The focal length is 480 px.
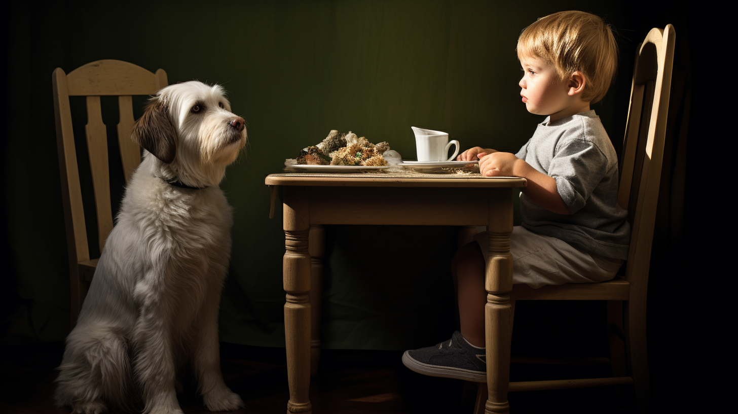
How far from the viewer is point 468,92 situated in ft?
6.22

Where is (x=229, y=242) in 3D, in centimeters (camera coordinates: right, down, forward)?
(-42, 11, 145)

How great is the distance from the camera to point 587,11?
1.78 m

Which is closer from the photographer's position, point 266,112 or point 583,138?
point 583,138

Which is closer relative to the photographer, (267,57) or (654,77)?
(654,77)

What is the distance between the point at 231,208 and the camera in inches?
58.4

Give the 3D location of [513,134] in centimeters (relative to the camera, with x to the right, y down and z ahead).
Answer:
(57, -28, 189)

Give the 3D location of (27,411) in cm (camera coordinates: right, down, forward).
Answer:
(-105, 62, 147)

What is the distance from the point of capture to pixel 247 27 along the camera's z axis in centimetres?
192

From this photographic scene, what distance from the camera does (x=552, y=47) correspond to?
1359 mm

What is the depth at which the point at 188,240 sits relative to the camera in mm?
1332

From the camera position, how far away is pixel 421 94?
6.28 ft

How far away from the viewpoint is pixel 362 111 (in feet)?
6.37

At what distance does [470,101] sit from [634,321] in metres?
1.00

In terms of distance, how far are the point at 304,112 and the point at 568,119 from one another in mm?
1012

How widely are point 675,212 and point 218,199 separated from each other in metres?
1.39

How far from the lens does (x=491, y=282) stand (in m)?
1.14

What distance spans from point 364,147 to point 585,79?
67 cm

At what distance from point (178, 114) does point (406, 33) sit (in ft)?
3.22

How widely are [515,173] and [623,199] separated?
20.3 inches
